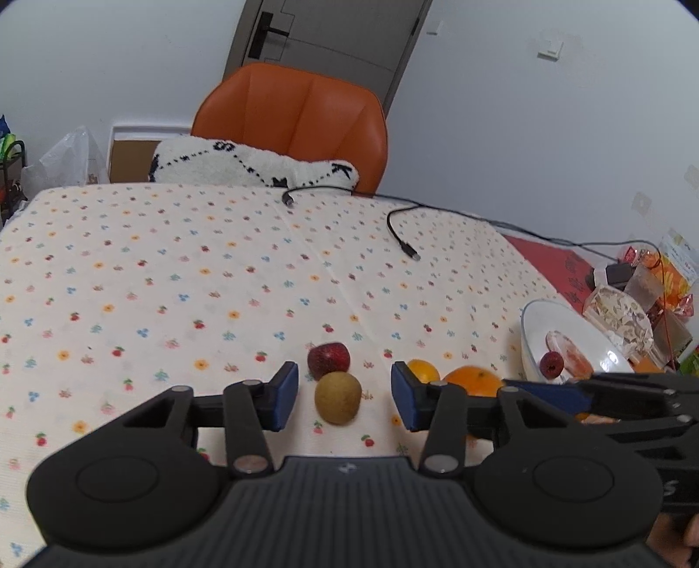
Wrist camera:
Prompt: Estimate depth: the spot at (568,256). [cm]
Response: Maybe 70.1cm.

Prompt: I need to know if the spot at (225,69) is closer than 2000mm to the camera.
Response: Yes.

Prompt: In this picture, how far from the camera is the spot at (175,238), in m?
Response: About 0.252m from the camera.

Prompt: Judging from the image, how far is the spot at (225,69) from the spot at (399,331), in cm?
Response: 146.4cm

